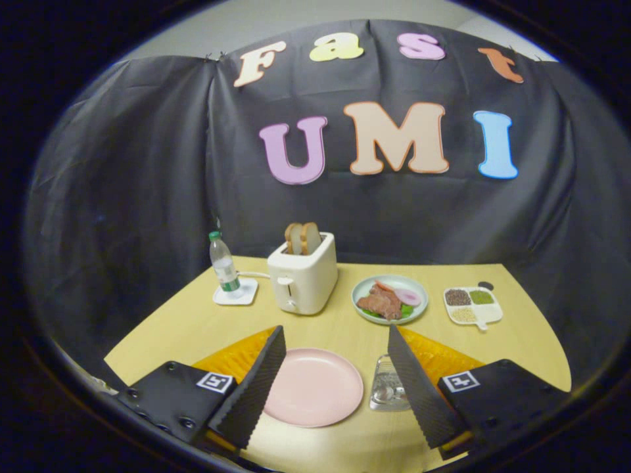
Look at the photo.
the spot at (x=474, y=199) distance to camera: 61.2 cm.
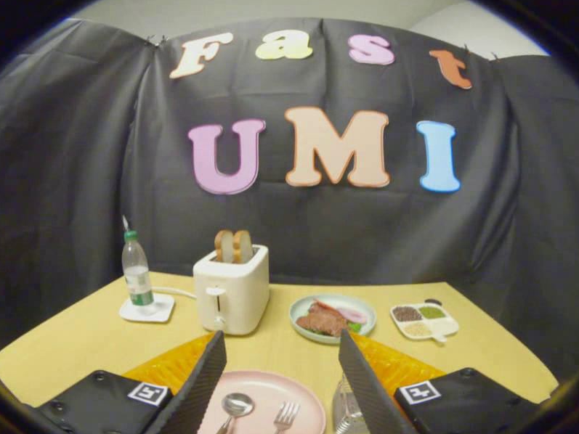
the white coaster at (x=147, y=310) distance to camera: 47.4 cm.
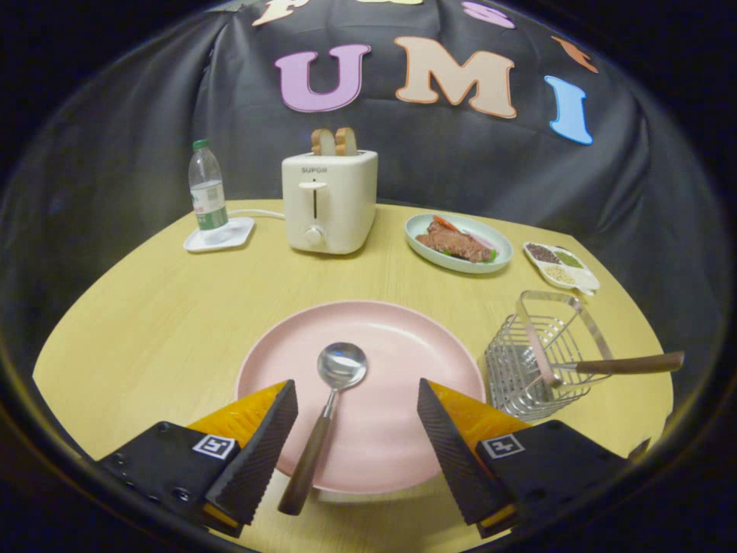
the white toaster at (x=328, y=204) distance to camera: 34.2 cm.
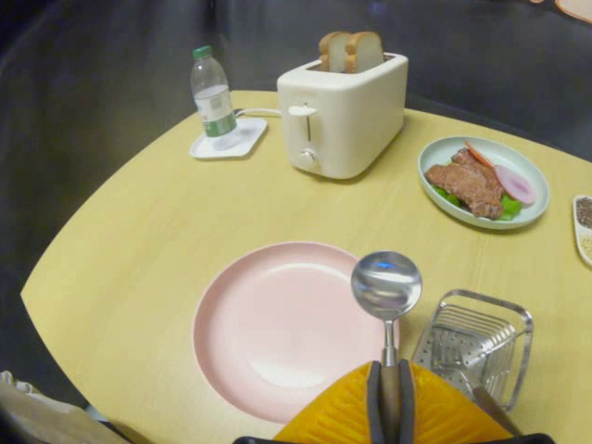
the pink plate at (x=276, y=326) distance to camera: 30.5 cm.
